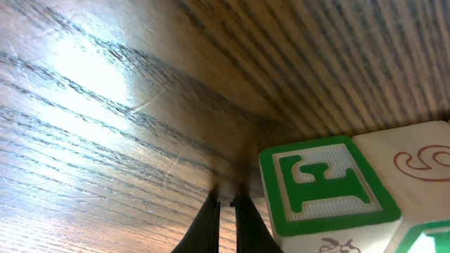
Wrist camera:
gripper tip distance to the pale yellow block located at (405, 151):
66 millimetres.
